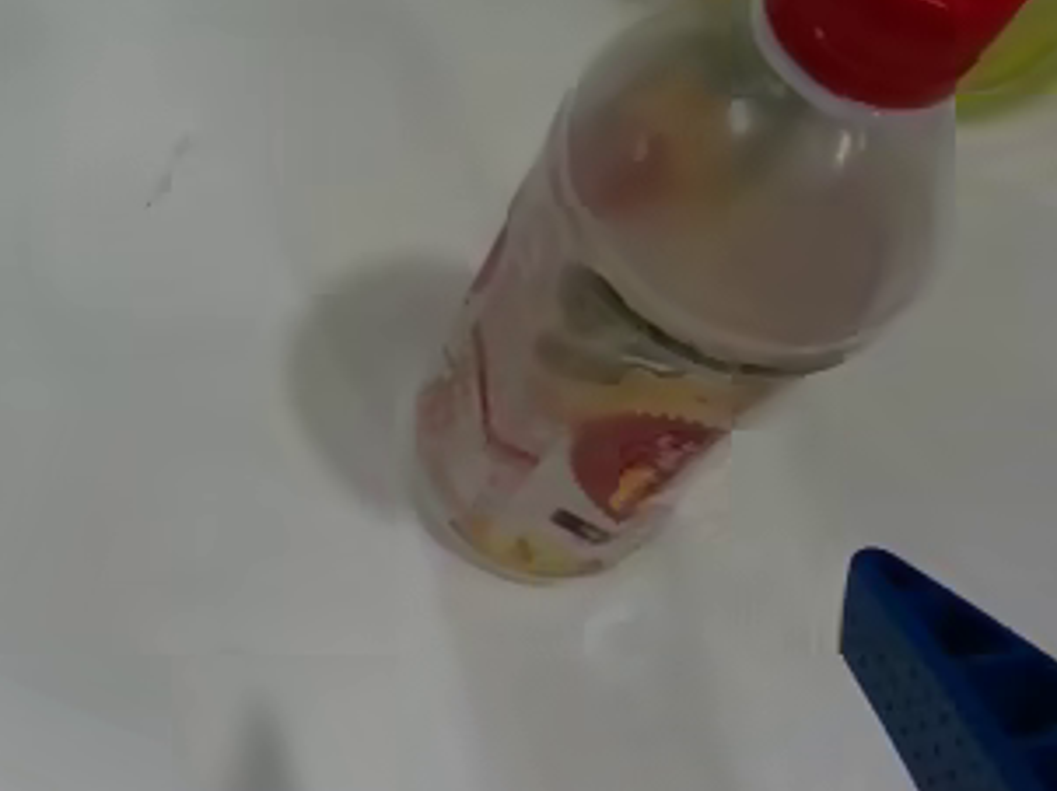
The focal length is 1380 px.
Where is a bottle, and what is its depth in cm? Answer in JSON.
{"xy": [705, 218], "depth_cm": 20.8}
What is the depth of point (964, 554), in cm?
36.3
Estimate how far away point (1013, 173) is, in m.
0.428
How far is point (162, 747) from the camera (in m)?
0.309
